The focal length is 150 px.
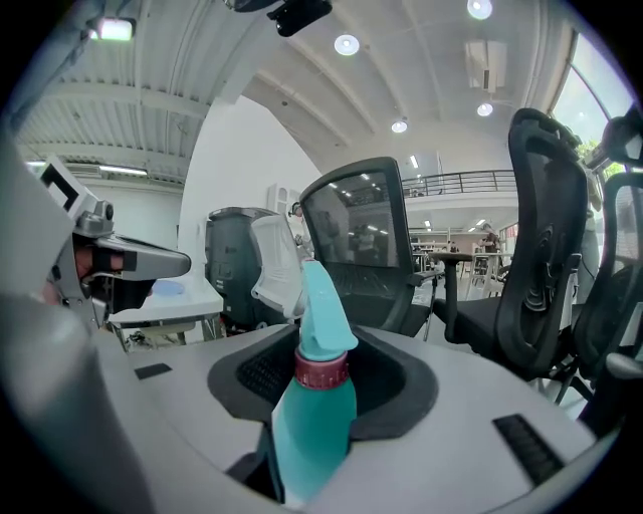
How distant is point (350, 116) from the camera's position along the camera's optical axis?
445.5cm

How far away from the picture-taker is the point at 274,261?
3.039ft

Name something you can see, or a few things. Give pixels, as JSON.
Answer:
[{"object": "spray bottle", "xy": [313, 423]}]

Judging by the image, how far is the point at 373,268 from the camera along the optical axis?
0.528 meters

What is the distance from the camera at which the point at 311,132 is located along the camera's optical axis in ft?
17.055

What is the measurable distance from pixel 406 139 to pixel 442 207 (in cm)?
291.6

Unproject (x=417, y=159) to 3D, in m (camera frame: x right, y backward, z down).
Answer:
(3.472, -4.521, -3.491)

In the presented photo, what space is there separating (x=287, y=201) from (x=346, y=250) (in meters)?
2.433

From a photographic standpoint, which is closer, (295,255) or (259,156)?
(295,255)

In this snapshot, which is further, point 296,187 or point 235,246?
point 296,187

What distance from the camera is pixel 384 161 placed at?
1.136 feet

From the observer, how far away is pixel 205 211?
50.25 inches

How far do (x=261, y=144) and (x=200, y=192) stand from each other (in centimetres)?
182.2

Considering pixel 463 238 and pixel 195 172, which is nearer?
pixel 195 172

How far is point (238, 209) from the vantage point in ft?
3.428

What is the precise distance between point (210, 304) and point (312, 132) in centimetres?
696.9

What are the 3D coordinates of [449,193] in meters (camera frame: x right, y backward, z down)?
(3.857, -3.657, -1.854)

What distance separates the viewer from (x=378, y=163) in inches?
14.10
